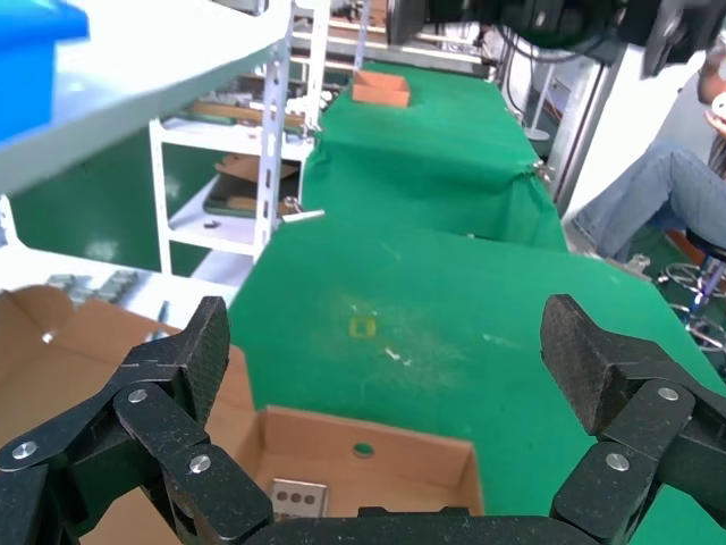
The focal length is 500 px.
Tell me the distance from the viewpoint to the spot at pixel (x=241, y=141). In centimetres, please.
137.1 centimetres
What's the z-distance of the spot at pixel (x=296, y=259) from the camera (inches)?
27.4 inches
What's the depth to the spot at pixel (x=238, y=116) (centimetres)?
148.7 centimetres
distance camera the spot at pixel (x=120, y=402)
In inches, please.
4.1 inches
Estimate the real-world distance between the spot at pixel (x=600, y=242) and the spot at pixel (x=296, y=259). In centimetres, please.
142.0 centimetres
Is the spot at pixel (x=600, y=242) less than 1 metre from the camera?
no
